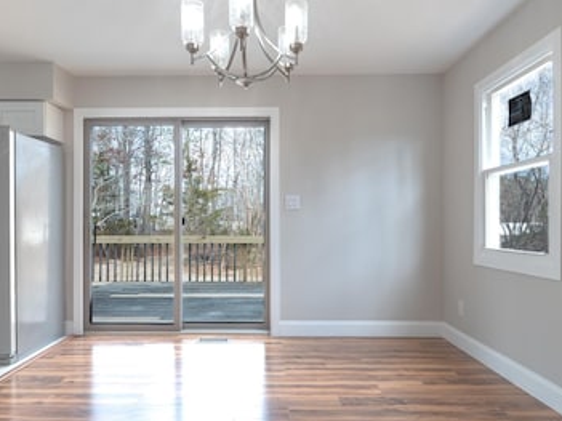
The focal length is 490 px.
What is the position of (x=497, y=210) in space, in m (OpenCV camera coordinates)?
(1.62, 0.00, 3.74)

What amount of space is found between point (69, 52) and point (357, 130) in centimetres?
259

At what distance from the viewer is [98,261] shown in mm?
4713

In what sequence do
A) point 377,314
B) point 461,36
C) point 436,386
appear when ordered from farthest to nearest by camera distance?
1. point 377,314
2. point 461,36
3. point 436,386

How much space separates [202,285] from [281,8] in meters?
2.81

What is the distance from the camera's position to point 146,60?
4.19m

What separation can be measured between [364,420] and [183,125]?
10.6 feet

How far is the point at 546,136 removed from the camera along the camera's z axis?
3.07 meters

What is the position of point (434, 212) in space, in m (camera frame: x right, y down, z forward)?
(1.44, 0.02, 4.64)

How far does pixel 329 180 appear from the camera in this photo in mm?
4633

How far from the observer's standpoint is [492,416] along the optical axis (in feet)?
8.88

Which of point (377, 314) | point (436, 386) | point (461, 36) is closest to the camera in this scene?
point (436, 386)

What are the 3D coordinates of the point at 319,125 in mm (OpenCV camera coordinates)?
(357, -796, 4663)

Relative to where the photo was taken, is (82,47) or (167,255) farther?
(167,255)

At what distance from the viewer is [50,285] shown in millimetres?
4258

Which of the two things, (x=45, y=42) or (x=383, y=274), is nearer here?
(x=45, y=42)

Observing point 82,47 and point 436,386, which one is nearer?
point 436,386

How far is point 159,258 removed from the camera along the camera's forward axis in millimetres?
4725

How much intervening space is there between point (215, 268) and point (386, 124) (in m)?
2.17

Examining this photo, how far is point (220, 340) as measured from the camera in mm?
4410

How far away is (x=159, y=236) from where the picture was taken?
4736 mm

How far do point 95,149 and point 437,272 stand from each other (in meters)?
3.49

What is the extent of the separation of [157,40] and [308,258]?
229 centimetres
